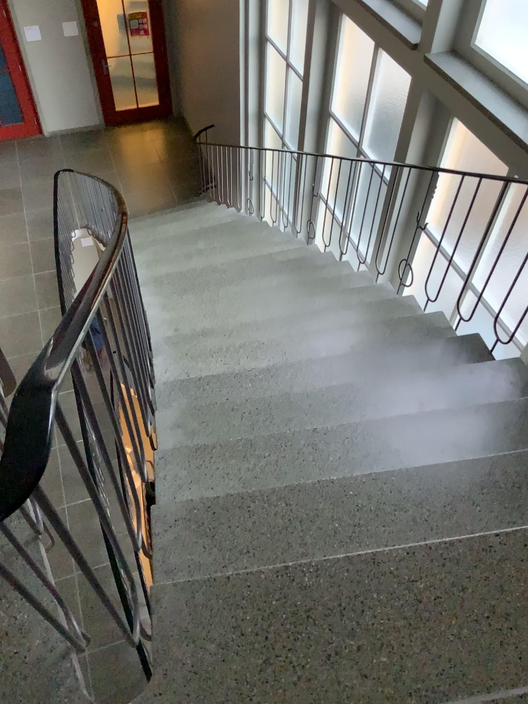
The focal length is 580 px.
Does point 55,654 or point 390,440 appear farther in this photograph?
point 390,440

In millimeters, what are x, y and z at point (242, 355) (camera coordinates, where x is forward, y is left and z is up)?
(3027, 108, -52)

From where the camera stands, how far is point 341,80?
15.1 ft

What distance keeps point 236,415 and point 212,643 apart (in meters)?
1.13

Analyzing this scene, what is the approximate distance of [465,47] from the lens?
10.6 ft

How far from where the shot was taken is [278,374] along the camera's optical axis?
274 cm

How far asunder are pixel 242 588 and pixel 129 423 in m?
0.51

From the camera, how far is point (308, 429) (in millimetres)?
2230

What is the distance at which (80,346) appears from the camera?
1.04 m

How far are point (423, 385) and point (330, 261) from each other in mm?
2332

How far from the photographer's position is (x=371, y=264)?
4266mm

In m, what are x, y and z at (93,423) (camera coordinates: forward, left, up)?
(1.06, 0.31, -0.14)

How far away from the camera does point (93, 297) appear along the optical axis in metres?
1.29

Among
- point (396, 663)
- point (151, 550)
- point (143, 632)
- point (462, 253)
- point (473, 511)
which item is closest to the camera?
point (143, 632)

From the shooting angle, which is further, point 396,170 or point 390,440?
point 396,170

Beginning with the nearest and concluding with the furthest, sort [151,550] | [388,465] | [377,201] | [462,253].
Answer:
[151,550] < [388,465] < [462,253] < [377,201]

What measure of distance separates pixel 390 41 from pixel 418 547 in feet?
10.7

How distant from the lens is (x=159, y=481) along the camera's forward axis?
2.00 metres

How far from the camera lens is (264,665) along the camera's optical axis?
51.7 inches

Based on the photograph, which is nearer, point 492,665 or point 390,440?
point 492,665

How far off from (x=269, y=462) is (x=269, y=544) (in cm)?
41

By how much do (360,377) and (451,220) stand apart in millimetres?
1704

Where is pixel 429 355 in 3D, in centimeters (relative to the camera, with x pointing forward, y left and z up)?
(281, -80, -5)
